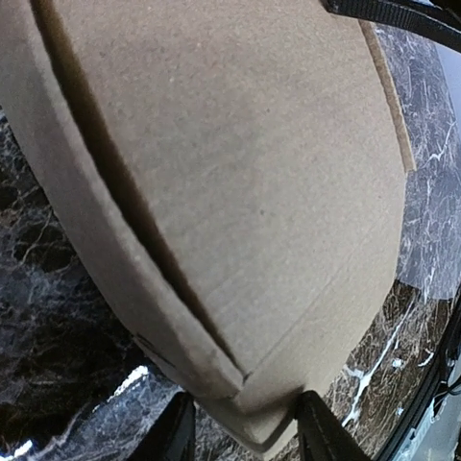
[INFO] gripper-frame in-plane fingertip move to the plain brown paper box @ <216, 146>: Left by 1 cm and up by 8 cm.
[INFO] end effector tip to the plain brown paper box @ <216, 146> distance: 8 cm.
